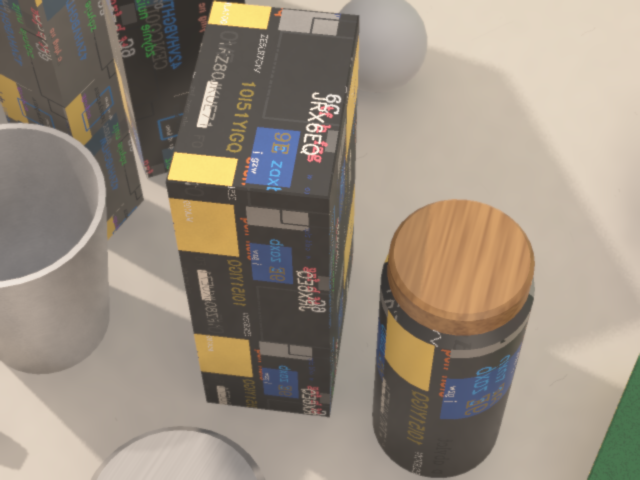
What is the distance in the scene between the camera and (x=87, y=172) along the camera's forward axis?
0.56 m

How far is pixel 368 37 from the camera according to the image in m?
0.67

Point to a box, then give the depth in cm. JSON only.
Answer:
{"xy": [268, 203], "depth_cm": 45.2}

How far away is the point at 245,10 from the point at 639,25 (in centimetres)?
33.3

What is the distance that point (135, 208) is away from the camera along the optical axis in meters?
0.66

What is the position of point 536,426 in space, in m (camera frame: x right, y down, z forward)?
(0.105, 0.091, 0.591)

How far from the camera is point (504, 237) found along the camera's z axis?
0.47 metres

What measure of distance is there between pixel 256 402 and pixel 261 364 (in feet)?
0.13

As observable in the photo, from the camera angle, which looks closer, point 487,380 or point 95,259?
point 487,380

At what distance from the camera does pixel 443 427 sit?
525 millimetres

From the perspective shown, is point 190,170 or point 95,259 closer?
point 190,170

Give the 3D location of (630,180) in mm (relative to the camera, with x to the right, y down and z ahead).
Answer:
(172, -33, 674)

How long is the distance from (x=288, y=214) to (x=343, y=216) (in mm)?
79

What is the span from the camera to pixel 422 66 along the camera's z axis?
0.72 m

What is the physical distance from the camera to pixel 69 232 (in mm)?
614

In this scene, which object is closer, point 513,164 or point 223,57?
point 223,57

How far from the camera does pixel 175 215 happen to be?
467 millimetres

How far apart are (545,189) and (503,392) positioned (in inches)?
7.20
